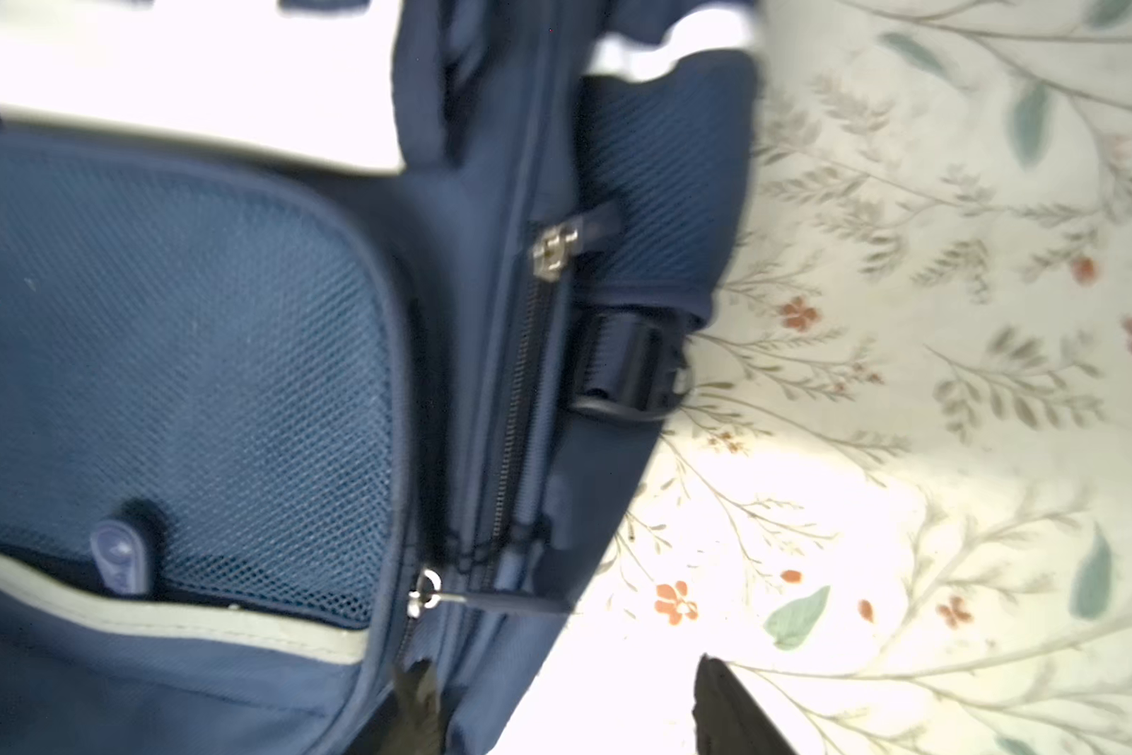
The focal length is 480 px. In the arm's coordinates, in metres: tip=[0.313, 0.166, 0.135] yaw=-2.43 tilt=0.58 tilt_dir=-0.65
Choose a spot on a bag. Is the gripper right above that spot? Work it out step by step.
Bag: at (324, 252)
Going straight down, the gripper lands at: (602, 562)
Offset right in the image ≈ -0.054 m
Offset up in the image ≈ 0.086 m
Image right, in the arm's axes = (cos(yaw), sin(yaw)) = (cos(-2.43), sin(-2.43)) = (-0.757, -0.653)
Image up, in the arm's axes = (-sin(yaw), cos(yaw)) = (0.653, -0.757)
Move = offset right × image right + offset up × image up = -0.054 × (-0.757, -0.653) + 0.086 × (0.653, -0.757) = (0.097, -0.030) m
New position = tip + move = (0.313, 0.166) + (0.097, -0.030) = (0.410, 0.136) m
Distance to move = √(0.097² + (-0.030)²) = 0.102 m
Lined up (within 0.02 m)? 0.102 ≥ 0.02, so no
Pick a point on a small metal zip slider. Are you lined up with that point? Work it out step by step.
Small metal zip slider: at (503, 603)
Going straight down, the gripper lands at: (602, 562)
Offset right in the image ≈ -0.022 m
Offset up in the image ≈ 0.005 m, ignoring height (the point only appears below the landing spot because of the viewpoint)
Image right, in the arm's axes = (cos(yaw), sin(yaw)) = (cos(-2.43), sin(-2.43)) = (-0.757, -0.653)
Image up, in the arm's axes = (-sin(yaw), cos(yaw)) = (0.653, -0.757)
Move = offset right × image right + offset up × image up = -0.022 × (-0.757, -0.653) + 0.005 × (0.653, -0.757) = (0.020, 0.011) m
New position = tip + move = (0.313, 0.166) + (0.020, 0.011) = (0.333, 0.177) m
Distance to move = √(0.020² + 0.011²) = 0.023 m
Lined up (within 0.02 m)? 0.023 ≥ 0.02, so no
